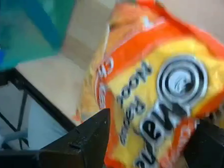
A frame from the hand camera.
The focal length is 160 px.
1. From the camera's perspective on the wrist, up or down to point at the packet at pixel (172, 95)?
up
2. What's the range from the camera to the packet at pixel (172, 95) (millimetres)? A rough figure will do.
77 mm
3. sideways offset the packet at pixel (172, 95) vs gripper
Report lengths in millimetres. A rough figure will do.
9 mm to the right
